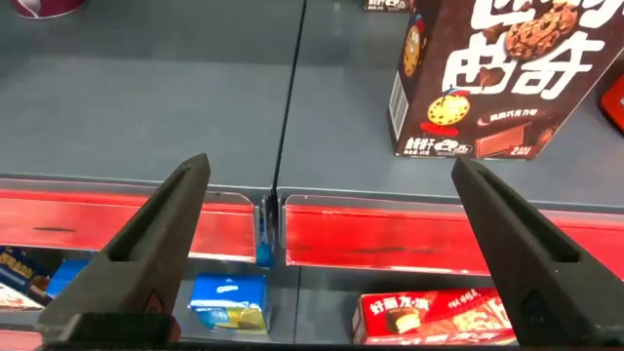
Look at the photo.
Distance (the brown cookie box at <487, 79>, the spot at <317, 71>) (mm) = 140
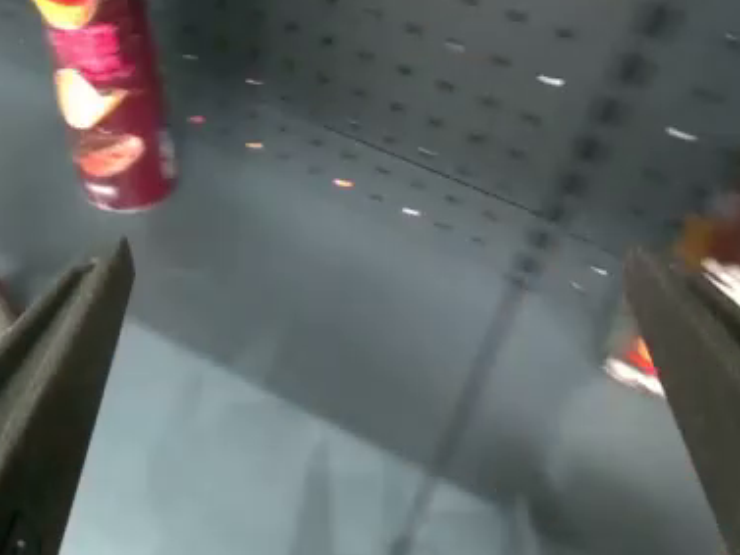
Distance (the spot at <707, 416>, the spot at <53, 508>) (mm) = 95
